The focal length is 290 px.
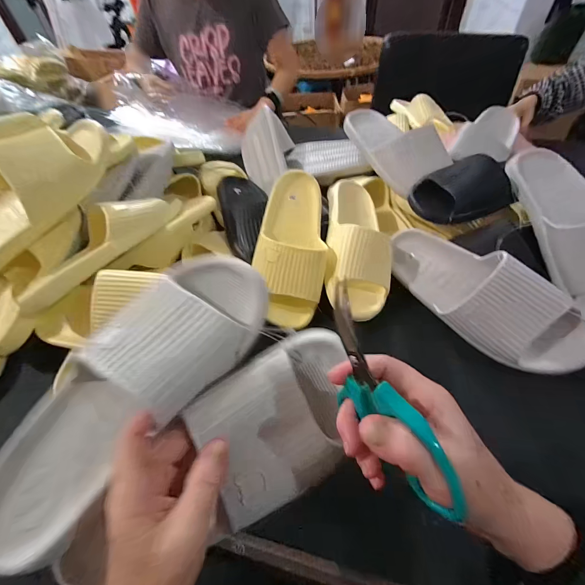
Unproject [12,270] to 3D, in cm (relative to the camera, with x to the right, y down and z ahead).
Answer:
(-42.4, -3.4, 45.0)

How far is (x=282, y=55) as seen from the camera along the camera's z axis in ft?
3.188

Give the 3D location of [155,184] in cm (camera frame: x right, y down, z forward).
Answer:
(-24.4, -19.3, 52.0)

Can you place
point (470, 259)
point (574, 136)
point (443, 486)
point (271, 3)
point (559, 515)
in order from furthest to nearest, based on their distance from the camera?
point (574, 136) > point (271, 3) > point (470, 259) > point (559, 515) > point (443, 486)

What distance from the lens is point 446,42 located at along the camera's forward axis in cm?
108.7

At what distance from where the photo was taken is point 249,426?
0.759ft

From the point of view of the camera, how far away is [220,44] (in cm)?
94.2

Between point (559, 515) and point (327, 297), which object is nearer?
point (559, 515)

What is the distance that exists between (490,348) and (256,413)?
316 millimetres

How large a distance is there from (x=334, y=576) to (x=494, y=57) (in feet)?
5.105

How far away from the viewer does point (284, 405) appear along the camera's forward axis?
0.801ft

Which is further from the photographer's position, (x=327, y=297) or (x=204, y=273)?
(x=327, y=297)

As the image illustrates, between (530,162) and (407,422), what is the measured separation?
1.631 feet

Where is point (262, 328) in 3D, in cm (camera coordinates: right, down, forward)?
(-2.9, 3.3, 27.9)

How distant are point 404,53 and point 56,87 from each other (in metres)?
1.261

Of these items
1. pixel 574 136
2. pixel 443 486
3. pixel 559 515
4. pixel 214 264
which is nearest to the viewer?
pixel 443 486

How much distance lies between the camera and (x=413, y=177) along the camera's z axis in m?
0.522

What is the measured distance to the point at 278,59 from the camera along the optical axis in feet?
3.202

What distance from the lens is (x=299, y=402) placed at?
25.0 cm

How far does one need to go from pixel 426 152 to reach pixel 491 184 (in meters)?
0.130

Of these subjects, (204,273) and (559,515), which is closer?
(559,515)

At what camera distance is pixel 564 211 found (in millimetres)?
397

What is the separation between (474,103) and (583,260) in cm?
114.8
